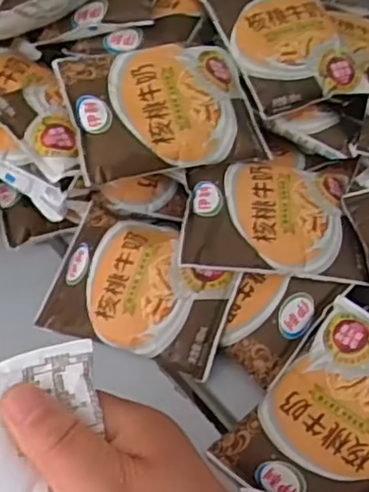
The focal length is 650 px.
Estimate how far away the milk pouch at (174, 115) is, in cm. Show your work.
Edges: (72, 124), (246, 95)
Physical span ~ 12.0 cm
Apparent span = sqrt((246 - 72)**2 + (124 - 95)**2) = 176 px
Depth = focal length * physical span / apparent span = 650 * 12.0 / 176 = 44.3 cm
